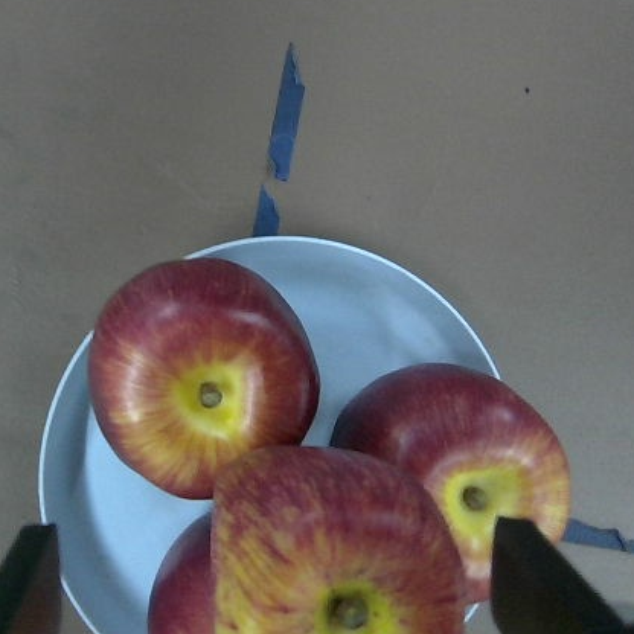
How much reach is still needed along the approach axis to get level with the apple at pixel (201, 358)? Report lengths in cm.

Something like 5.0 cm.

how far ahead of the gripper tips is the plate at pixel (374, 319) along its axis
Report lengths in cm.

Still 12.0 cm.

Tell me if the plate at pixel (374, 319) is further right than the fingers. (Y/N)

Y

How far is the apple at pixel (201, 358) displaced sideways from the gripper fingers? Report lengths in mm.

Around 18 mm left.

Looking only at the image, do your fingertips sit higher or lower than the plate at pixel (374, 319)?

The fingertips are lower in the image.

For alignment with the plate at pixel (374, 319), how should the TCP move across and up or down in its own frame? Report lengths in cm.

The gripper should go 4.7 cm right and 3.2 cm up.

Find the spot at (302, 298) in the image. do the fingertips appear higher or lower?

In the image, the fingertips appear lower than the spot at (302, 298).

